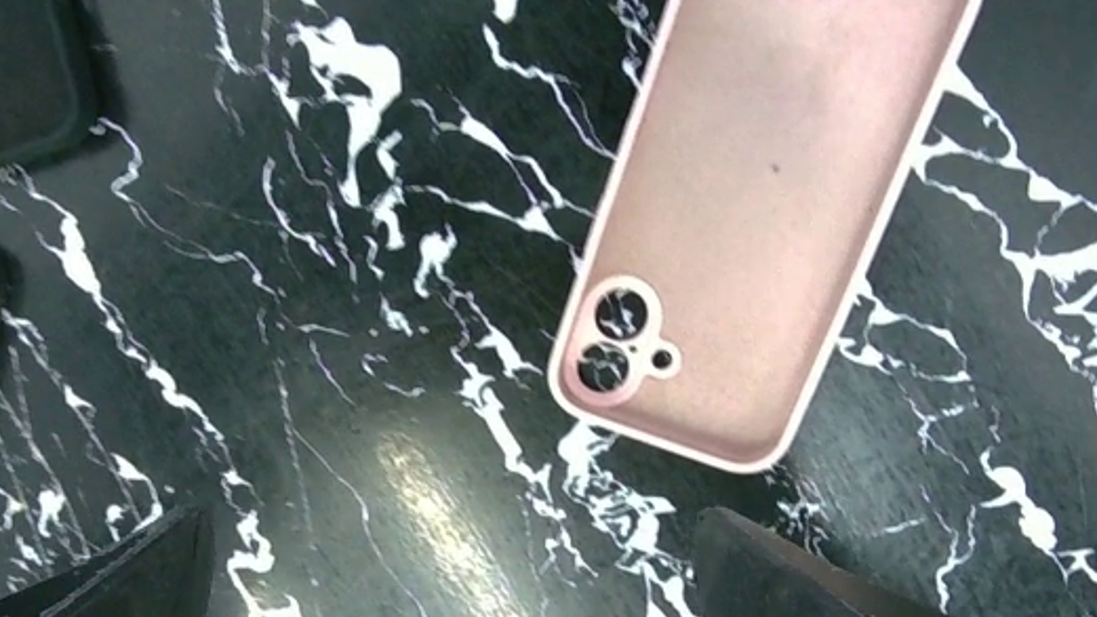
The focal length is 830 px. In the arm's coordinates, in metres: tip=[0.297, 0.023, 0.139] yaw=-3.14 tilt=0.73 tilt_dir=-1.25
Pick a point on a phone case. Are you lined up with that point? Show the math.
Phone case: pixel (815, 24)
Where the gripper would land if lowered straight down: (560, 409)
Gap right in the image ~ 0.070 m
Gap up in the image ~ 0.111 m
Image right, in the arm's axes = (cos(yaw), sin(yaw)) = (cos(-3.14), sin(-3.14)) = (-1.000, -0.002)
Image up, in the arm's axes = (-sin(yaw), cos(yaw)) = (0.002, -1.000)
Move = gap right * image right + gap up * image up = 0.070 * (-1.000, -0.002) + 0.111 * (0.002, -1.000) = (-0.070, -0.111) m
Target = tip + move = (0.297, 0.023) + (-0.070, -0.111) = (0.227, -0.088) m
Distance to move = sqrt((-0.070)**2 + (-0.111)**2) = 0.131 m
Lined up (within 0.02 m)? 0.131 >= 0.02, so no
